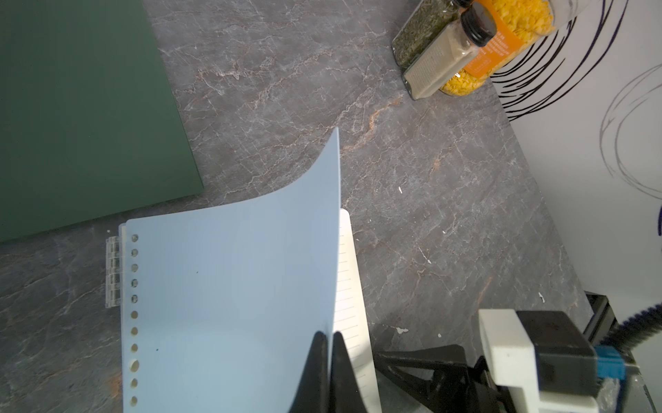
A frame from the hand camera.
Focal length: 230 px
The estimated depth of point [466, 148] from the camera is 37.3 cm.
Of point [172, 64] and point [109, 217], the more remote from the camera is point [172, 64].
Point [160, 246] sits 17.0 cm from the camera.
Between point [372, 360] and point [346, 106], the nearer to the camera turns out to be point [372, 360].
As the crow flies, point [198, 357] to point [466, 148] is 42.1 cm.
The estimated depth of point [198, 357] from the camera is 15.7 cm.
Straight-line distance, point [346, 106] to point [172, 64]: 17.9 cm.
